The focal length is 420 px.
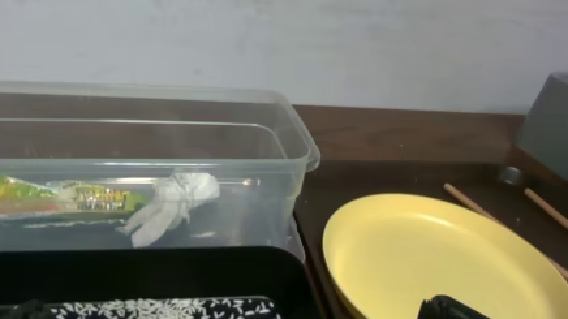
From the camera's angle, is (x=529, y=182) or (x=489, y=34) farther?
(x=489, y=34)

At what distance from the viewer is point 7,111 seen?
1.086ft

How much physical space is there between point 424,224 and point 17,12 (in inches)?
20.54

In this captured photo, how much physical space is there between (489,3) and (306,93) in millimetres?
272

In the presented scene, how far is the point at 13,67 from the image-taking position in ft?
1.696

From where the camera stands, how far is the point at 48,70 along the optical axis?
20.83 inches

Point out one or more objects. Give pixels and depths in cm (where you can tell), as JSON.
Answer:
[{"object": "black tray", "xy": [76, 268], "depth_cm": 26.0}, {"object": "clear tub", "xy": [76, 106]}, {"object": "yellow plate", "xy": [440, 262], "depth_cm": 36.4}, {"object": "white scrap", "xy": [167, 203], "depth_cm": 27.5}, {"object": "snack wrapper", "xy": [44, 199], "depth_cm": 25.1}]

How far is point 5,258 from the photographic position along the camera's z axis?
0.245 meters

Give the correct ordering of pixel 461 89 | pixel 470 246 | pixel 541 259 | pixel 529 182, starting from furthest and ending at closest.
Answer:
pixel 461 89
pixel 529 182
pixel 470 246
pixel 541 259

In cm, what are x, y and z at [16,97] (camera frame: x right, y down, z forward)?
(-22.4, -5.3, 33.0)

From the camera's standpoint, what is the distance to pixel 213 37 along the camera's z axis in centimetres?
55.5

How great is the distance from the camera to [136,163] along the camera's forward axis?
0.251 metres

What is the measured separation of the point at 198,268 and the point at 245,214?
5.0cm

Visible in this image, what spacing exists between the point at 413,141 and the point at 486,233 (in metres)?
0.208

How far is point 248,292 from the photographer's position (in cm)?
29.6

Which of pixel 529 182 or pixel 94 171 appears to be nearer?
pixel 94 171

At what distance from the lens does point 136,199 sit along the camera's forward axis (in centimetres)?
26.8

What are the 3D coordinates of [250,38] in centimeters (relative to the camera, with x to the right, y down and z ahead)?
(-4.6, -16.1, 56.7)
